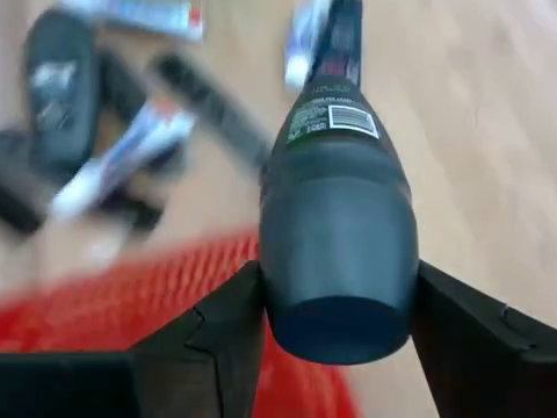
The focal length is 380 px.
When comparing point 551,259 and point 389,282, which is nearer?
point 389,282

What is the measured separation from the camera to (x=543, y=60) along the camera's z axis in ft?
1.157

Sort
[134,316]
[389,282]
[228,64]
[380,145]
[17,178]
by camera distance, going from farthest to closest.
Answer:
1. [228,64]
2. [17,178]
3. [134,316]
4. [380,145]
5. [389,282]

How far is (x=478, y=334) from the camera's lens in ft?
0.222

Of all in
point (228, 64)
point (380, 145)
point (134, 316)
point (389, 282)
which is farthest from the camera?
point (228, 64)

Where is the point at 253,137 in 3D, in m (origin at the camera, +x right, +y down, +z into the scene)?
(-0.018, -0.054, 0.292)

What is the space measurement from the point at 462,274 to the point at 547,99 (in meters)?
0.197

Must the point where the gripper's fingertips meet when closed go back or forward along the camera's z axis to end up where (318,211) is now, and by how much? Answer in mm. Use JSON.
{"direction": "back", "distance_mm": 19}

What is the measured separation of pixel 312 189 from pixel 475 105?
29.7 cm

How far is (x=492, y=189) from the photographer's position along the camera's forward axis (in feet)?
0.965

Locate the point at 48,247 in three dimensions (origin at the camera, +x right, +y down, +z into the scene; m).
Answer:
(-0.146, 0.025, 0.249)

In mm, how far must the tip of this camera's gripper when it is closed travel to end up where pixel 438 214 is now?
203

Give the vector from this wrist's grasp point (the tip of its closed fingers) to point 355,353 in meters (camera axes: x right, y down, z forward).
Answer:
(0.003, 0.015, -0.017)

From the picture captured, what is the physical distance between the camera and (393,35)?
0.347 meters

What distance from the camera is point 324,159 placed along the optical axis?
9.7cm

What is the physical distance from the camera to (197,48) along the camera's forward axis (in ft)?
1.053

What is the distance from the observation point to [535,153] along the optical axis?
311 millimetres

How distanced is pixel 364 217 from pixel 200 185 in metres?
0.203

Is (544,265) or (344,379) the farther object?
(544,265)

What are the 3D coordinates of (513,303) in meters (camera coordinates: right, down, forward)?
(0.166, 0.067, 0.261)

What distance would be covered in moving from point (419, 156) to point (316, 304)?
9.84 inches

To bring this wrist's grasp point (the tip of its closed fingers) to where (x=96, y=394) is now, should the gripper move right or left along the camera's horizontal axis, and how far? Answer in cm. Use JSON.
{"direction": "left", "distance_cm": 3.4}

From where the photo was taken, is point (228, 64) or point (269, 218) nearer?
point (269, 218)

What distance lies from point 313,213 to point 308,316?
2.3 cm

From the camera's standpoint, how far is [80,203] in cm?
23.9

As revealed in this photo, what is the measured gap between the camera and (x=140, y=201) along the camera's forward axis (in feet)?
0.868

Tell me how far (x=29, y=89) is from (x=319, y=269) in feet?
0.844
